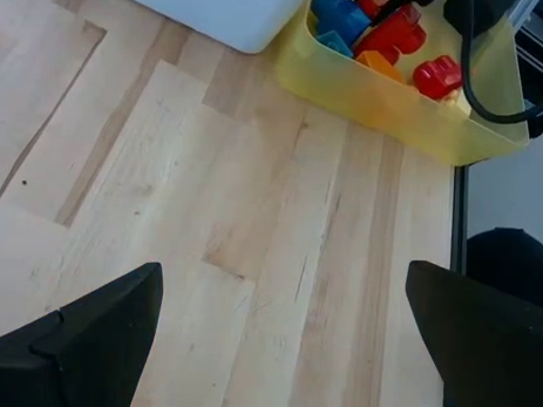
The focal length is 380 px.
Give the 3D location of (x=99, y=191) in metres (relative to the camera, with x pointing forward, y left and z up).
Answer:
(0.249, 0.116, 0.008)

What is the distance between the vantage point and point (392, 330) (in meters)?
0.317

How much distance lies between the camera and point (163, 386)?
0.748 feet

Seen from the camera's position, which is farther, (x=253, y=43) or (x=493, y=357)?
(x=253, y=43)

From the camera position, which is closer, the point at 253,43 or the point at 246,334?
the point at 246,334

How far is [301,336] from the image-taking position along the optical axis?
0.279 m

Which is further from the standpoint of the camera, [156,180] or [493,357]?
[156,180]

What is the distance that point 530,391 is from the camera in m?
0.067

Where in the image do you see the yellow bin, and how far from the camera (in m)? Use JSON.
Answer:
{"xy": [404, 95], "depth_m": 0.336}

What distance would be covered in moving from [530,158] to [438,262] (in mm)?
2251

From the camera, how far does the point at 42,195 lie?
0.763ft

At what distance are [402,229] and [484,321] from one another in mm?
292

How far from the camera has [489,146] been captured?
0.372m

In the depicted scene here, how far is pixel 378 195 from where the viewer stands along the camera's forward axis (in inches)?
14.13

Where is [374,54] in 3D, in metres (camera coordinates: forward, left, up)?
(0.375, -0.100, 0.145)

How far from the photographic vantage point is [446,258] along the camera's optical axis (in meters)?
0.371

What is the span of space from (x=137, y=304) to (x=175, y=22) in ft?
0.978

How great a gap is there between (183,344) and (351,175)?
20.7 cm
